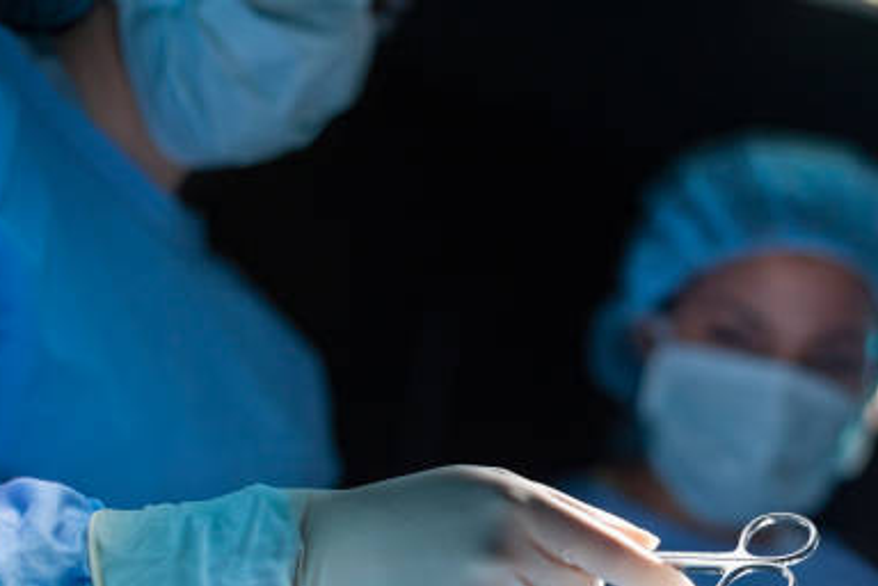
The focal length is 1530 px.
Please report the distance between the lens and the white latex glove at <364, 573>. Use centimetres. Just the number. 65.0
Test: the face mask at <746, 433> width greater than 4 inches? yep
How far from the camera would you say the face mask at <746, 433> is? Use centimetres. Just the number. 99.4
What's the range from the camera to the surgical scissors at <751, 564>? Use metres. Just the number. 0.677
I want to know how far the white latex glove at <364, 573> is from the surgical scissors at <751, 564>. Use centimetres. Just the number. 16.9
